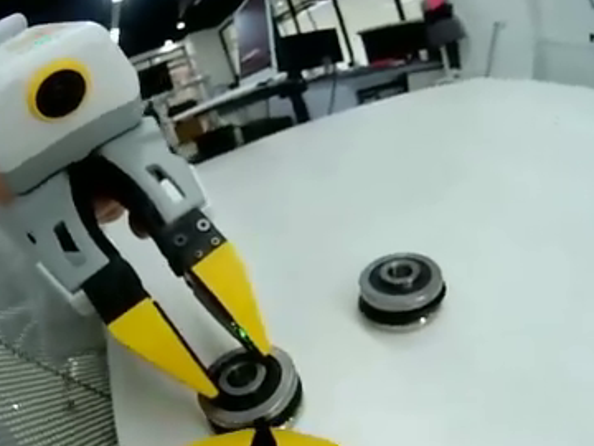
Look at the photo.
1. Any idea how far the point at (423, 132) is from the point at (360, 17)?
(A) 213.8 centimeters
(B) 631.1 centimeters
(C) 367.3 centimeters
(C)
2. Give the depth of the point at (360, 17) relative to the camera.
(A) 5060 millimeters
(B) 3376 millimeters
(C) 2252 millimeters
(B)
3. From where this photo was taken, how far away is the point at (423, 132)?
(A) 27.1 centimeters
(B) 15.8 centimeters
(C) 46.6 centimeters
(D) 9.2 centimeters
(C)
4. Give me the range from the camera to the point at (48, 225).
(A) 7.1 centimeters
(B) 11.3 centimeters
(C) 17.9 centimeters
(B)
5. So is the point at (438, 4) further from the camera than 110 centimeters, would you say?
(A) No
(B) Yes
(B)
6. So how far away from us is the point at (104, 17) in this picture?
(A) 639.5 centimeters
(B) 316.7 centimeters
(B)
